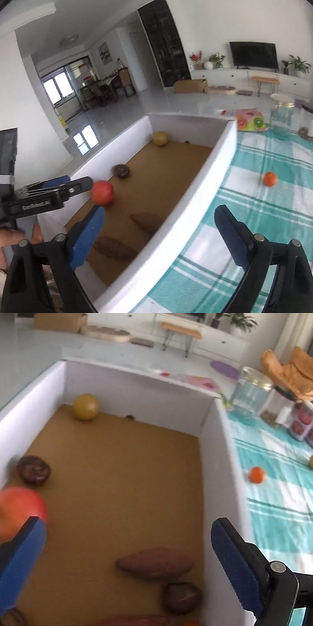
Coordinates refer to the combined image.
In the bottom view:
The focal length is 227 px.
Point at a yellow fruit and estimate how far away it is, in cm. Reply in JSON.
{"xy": [86, 407], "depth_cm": 39.2}
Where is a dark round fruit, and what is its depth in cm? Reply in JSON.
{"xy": [182, 598], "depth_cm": 20.4}
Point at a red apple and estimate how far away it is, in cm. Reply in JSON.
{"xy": [18, 511], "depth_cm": 21.1}
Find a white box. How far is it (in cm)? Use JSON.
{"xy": [225, 478], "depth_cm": 26.5}
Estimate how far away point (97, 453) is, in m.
0.360
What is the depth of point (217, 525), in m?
0.105
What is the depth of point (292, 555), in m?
0.282
